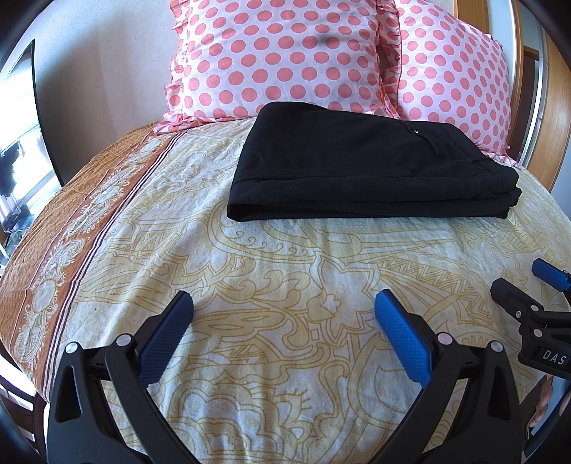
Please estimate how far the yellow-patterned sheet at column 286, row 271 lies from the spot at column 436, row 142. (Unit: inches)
That's roughly 10.5 inches.

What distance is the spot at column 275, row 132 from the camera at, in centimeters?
About 21.8 centimeters from the camera.

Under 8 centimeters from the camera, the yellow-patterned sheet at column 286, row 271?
no

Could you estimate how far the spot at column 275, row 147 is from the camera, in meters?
I'd say 0.199 meters.

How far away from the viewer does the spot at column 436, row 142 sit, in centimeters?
The spot at column 436, row 142 sits about 22.4 centimeters away.

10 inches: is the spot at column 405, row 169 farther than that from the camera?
no

